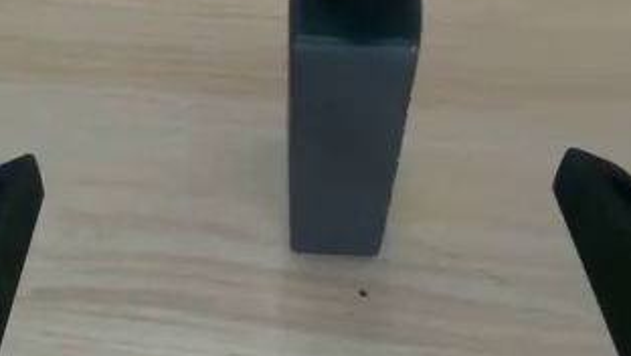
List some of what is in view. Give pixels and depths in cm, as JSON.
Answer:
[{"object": "bottle", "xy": [356, 61], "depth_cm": 15.7}]

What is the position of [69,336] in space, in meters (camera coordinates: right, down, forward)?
(-0.085, 0.055, 0.222)

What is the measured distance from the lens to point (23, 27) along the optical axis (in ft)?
1.048

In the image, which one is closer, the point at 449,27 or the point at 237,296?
the point at 237,296

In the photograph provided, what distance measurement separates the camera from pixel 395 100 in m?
0.169

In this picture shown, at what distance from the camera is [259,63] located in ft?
1.009

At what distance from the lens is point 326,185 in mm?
203

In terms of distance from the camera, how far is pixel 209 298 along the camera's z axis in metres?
0.234

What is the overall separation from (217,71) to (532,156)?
0.141 metres

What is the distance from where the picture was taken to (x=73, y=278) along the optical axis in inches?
9.27

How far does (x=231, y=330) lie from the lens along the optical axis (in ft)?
0.747

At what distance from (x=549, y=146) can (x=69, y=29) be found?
0.745 ft

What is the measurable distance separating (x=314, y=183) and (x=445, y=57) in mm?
138

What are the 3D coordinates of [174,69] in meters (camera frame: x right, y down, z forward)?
(-0.065, -0.050, 0.304)

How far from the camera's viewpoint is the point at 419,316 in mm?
234
